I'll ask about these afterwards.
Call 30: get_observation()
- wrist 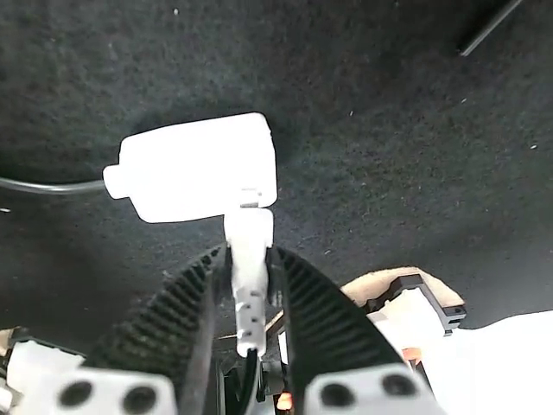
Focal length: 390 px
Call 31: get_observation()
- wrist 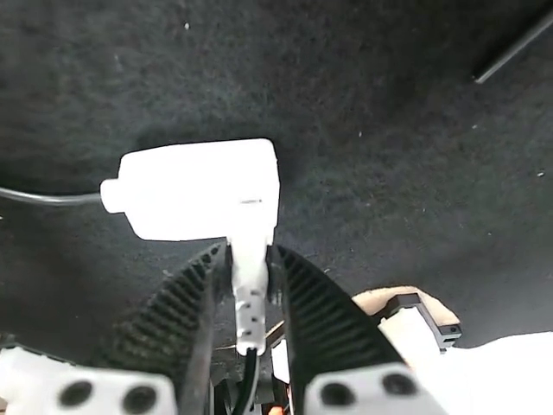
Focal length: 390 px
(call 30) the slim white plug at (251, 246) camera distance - 13 centimeters
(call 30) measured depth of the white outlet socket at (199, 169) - 13 centimeters
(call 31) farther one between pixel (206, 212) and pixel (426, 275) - pixel (426, 275)
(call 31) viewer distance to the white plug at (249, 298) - 13 centimeters
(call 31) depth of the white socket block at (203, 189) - 12 centimeters
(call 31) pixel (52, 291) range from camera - 19 centimeters
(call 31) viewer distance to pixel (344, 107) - 12 centimeters
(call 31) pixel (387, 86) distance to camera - 12 centimeters
